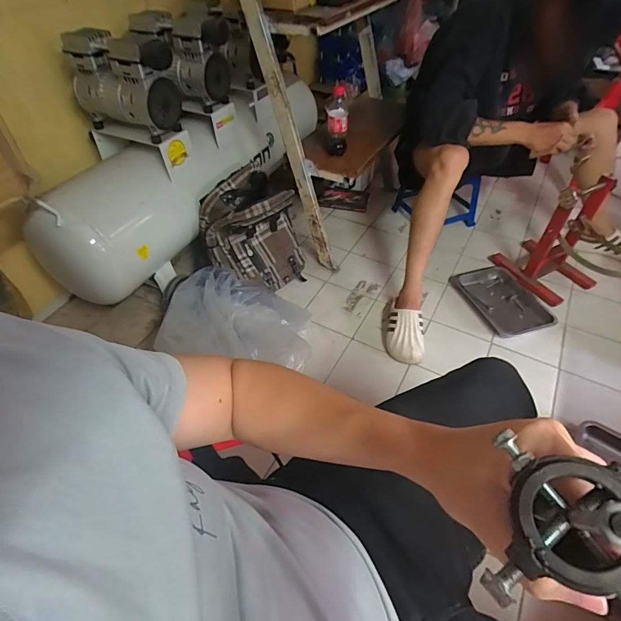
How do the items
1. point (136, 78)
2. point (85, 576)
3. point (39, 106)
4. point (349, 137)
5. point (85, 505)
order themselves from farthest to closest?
1. point (349, 137)
2. point (39, 106)
3. point (136, 78)
4. point (85, 505)
5. point (85, 576)

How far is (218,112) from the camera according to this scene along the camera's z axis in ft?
3.592

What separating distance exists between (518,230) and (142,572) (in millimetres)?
1756

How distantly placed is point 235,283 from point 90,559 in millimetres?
993

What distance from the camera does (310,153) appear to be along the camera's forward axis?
48.36 inches

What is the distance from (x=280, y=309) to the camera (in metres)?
1.138

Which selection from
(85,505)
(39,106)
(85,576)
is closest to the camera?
(85,576)

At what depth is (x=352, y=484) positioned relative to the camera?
453 mm

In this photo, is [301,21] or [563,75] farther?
[563,75]

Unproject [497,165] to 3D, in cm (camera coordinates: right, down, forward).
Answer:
(63.8, -49.4, 131.0)

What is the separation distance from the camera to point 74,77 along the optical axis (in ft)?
2.920

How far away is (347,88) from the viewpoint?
189.1cm

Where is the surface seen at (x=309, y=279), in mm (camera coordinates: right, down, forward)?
(-3, -111, 1361)

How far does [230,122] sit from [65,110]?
0.419 m

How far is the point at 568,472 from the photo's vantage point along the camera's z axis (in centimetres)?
16.5

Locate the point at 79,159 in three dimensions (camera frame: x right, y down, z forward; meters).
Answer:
(-0.645, -0.422, 1.075)

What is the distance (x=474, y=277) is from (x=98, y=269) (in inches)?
46.88

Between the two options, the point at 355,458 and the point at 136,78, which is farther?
the point at 136,78

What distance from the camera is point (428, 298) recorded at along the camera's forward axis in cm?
133.4

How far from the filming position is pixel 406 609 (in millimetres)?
325

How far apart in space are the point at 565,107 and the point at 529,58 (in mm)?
170

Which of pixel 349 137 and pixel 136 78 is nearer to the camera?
pixel 136 78

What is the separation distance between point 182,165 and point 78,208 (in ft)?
0.921
